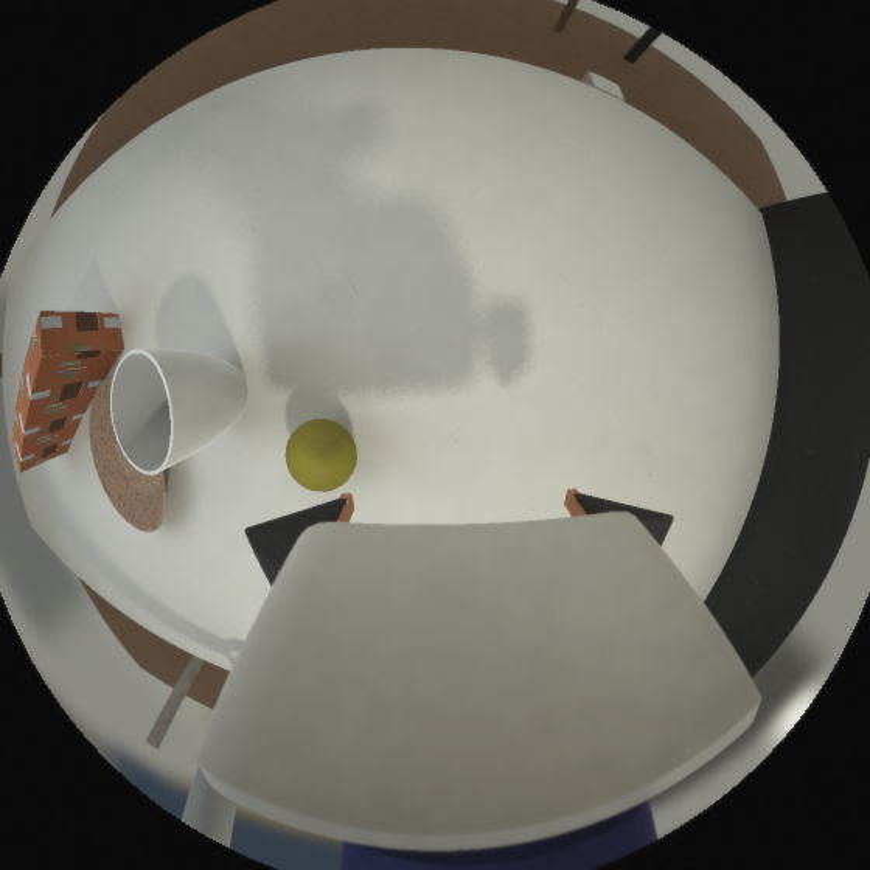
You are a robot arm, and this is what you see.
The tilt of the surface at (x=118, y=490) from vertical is 51 deg.
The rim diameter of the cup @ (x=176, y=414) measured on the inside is 59mm.
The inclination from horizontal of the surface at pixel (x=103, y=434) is 39 deg.
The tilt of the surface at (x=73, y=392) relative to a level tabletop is 90 deg.
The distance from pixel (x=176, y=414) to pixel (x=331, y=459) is 82mm.
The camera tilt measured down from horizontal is 76 deg.
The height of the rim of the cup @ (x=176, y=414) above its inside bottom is 80mm.
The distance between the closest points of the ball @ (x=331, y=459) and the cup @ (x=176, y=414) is 41mm.
